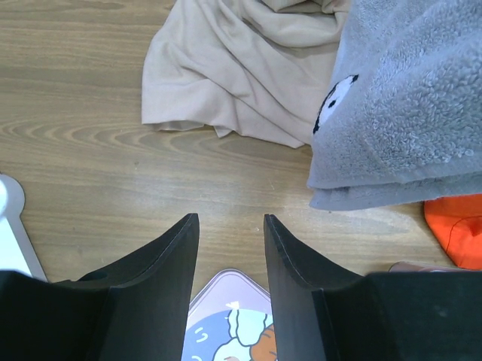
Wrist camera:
Measured against the beige cloth @ (x=243, y=67), the grey towel @ (x=397, y=138) falls to the right in the image.
Pushing the beige cloth @ (x=243, y=67) to the grey towel @ (x=397, y=138) moves it, in depth from the camera, closer
Vertical direction of the beige cloth @ (x=243, y=67) from the grey towel @ (x=397, y=138) in the frame: up
